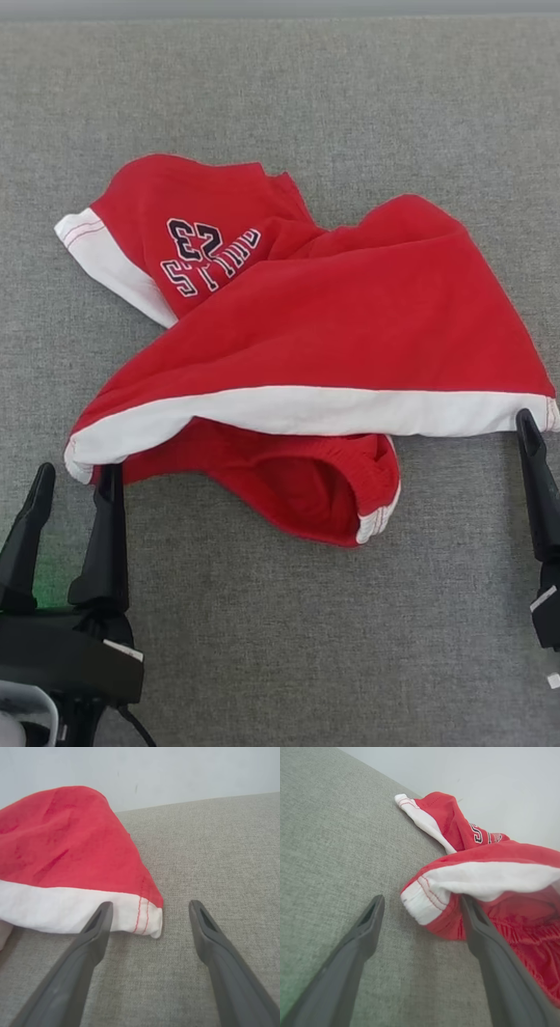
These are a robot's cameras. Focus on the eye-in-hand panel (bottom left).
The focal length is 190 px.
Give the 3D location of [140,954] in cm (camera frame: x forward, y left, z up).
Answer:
(11.2, 0.0, -4.1)

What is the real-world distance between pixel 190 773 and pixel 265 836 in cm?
32.4

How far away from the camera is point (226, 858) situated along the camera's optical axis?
159 millimetres

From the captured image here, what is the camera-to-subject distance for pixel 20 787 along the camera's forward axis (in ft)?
1.70

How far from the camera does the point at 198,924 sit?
0.295ft

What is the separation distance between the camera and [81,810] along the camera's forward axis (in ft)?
0.50

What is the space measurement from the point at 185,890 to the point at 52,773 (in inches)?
19.63

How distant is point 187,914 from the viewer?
0.12 metres

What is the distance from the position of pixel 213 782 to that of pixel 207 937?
449 mm

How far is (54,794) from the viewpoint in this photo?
16.0 centimetres

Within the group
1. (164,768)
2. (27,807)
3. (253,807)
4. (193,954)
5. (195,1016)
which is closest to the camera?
(195,1016)

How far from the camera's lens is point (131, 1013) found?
0.298ft

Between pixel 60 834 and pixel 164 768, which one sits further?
pixel 164 768

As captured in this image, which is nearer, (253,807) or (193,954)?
(193,954)

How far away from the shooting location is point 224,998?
62mm

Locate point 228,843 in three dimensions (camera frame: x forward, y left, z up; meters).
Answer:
(0.175, -0.083, 0.041)

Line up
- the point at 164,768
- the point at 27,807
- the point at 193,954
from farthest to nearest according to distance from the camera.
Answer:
the point at 164,768, the point at 27,807, the point at 193,954

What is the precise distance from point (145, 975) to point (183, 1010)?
27 millimetres

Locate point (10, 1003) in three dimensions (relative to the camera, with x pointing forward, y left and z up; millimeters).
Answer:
(110, 76, -68)

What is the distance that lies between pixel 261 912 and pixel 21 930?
17.1 centimetres

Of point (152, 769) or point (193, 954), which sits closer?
point (193, 954)

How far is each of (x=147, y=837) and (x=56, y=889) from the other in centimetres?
12.7

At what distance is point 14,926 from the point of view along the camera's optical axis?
15.3cm
